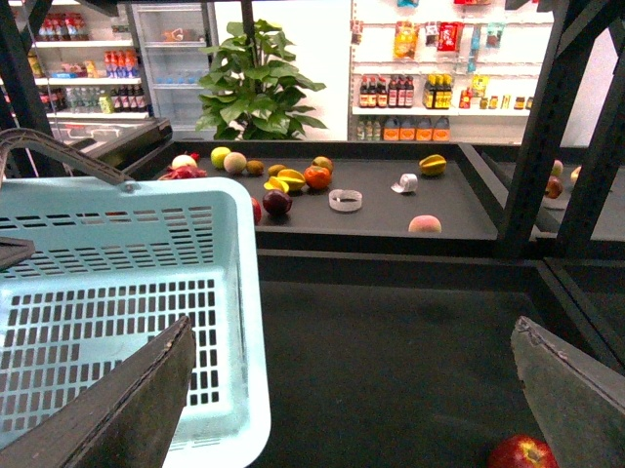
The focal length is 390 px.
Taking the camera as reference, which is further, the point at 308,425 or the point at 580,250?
the point at 580,250

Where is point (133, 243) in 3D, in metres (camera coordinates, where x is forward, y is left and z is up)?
(0.477, 0.221, -0.006)

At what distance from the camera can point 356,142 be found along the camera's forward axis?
4.852ft

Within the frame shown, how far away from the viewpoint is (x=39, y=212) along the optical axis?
41.0 cm

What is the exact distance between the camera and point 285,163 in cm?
146.7

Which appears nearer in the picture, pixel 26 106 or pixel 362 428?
pixel 362 428

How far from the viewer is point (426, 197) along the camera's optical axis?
3.902 ft

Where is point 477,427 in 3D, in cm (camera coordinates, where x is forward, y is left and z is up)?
(54.4, -23.2, -26.7)

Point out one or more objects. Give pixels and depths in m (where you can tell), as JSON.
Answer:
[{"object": "star fruit", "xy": [432, 164], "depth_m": 1.325}, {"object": "raised black tray", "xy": [391, 229]}, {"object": "red apple", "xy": [523, 453]}, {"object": "basket", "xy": [147, 292], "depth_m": 0.529}, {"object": "tape ring", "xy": [345, 201]}]

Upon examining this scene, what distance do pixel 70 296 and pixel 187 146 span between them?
112.2 cm

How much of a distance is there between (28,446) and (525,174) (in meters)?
0.807

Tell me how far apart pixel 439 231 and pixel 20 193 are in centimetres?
85.0

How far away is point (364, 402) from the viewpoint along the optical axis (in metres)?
0.585

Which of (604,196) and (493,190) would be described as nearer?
(604,196)

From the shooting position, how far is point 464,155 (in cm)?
136.7

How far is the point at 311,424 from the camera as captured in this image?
0.555 metres

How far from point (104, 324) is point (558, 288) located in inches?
29.92

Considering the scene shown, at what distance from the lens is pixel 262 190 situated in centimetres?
125.6
